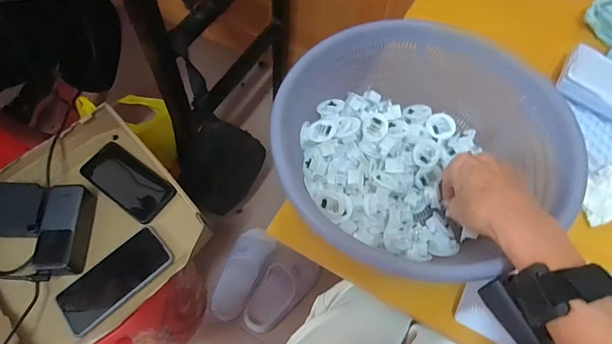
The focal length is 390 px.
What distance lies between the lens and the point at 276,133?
0.378 meters

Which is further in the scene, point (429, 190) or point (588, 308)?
point (429, 190)

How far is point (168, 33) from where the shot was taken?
0.564m

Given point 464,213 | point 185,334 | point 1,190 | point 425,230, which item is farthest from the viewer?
point 185,334

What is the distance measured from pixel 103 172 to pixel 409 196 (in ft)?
2.279

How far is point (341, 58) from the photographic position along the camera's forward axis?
17.95 inches

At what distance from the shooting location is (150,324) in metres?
0.627

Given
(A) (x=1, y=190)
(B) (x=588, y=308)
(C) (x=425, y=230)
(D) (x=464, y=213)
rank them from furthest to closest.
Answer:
(A) (x=1, y=190) → (C) (x=425, y=230) → (D) (x=464, y=213) → (B) (x=588, y=308)

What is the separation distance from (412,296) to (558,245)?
186 mm

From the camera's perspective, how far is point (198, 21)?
1.988ft

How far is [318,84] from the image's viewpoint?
0.452 metres

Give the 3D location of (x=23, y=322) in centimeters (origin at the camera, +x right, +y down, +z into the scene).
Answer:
(-37.6, 20.1, 49.9)

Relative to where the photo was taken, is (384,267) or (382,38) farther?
(382,38)

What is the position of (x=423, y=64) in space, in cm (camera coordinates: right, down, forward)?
(14.6, -13.4, 49.2)

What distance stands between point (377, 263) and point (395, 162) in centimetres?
14.0

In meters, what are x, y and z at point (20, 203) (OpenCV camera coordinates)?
(-0.430, 0.048, 0.562)

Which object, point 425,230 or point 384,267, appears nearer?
point 384,267

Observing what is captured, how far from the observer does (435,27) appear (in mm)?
458

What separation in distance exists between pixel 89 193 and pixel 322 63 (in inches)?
16.79

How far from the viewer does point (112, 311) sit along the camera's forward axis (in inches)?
20.96

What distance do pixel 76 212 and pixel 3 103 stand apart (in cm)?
76.3

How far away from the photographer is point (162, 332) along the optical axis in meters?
0.678

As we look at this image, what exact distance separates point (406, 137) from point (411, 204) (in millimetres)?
82
